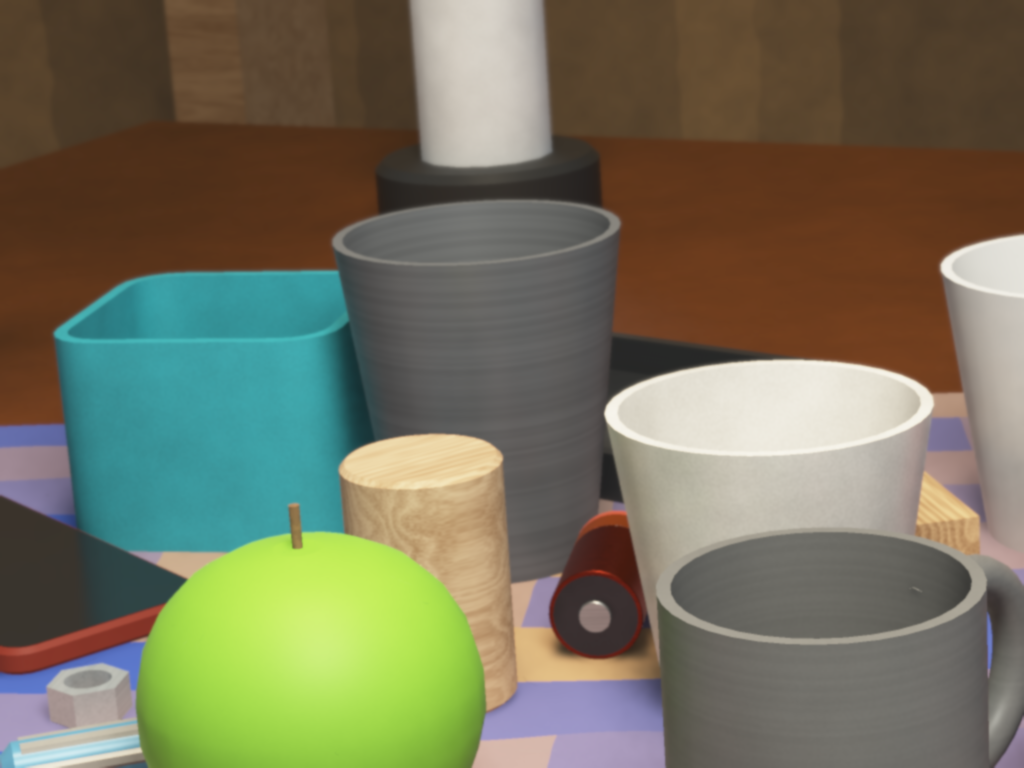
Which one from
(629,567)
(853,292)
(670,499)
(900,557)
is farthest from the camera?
(853,292)

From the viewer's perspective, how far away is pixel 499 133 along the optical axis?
3.929 feet

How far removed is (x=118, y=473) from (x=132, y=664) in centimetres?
10.1

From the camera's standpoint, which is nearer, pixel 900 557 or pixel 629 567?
pixel 900 557

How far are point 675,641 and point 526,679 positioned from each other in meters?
0.176

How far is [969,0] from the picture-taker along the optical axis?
3.317 meters

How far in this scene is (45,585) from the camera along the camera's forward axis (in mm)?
762

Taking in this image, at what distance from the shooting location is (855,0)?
130.98 inches

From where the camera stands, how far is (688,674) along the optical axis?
1.695 ft

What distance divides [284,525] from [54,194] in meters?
0.629

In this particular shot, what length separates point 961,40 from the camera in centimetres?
333.2

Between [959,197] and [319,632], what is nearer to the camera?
[319,632]

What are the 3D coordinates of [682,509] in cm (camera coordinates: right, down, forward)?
(4.1, 3.0, 61.8)

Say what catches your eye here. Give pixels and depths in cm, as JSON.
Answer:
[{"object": "nut", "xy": [89, 695], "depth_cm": 67.4}, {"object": "battery", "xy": [600, 591], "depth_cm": 69.4}]

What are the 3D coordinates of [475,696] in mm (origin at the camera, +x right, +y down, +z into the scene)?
(-8, 71, 578)

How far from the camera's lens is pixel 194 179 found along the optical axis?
1398 mm

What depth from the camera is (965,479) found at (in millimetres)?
827

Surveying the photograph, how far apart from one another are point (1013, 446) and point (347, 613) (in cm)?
26.1
